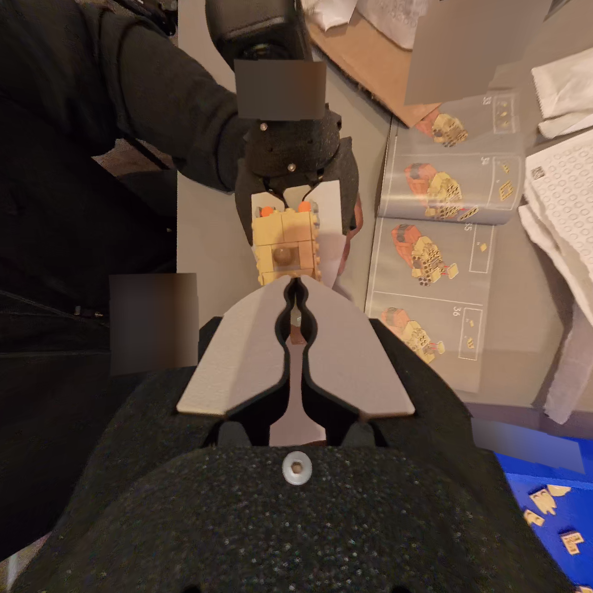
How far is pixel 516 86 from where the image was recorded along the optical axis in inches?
10.94

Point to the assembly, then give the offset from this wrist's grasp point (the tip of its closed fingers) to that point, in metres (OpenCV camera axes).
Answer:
[282,231], offset (-0.008, -0.028, 0.001)

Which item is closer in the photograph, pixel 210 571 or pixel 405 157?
pixel 210 571

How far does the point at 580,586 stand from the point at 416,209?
0.397 m

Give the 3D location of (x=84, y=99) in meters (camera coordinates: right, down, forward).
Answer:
(-0.222, -0.206, 0.261)

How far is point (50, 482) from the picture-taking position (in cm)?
23.1

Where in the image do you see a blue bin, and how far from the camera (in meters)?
[545, 481], 0.168 meters

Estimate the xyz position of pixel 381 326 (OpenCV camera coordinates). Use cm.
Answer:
(3.2, 1.1, 9.2)

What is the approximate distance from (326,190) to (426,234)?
161mm

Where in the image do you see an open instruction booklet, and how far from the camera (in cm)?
(449,224), 27.7 cm

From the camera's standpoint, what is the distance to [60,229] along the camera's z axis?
0.241 metres

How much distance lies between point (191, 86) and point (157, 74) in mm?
36

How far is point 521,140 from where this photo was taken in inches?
9.86

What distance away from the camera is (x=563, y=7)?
0.896 ft

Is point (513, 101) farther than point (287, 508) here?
Yes

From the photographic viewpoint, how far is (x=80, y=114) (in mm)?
265

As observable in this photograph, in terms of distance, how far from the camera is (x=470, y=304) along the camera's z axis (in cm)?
27.1

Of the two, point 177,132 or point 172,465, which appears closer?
point 172,465

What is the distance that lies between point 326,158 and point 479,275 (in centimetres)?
21.4

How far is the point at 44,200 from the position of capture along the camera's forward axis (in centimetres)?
23.0
